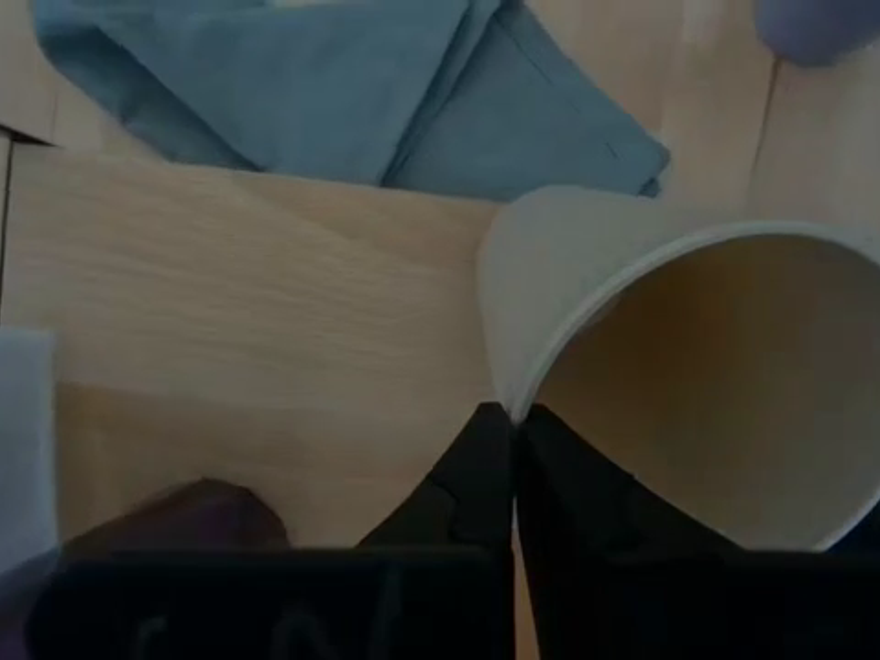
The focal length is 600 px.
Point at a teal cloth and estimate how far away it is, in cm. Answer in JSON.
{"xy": [418, 94], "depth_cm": 24.4}
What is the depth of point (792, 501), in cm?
12.8
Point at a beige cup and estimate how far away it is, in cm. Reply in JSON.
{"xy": [745, 378], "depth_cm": 15.0}
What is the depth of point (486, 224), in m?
0.222
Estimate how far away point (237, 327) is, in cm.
21.8
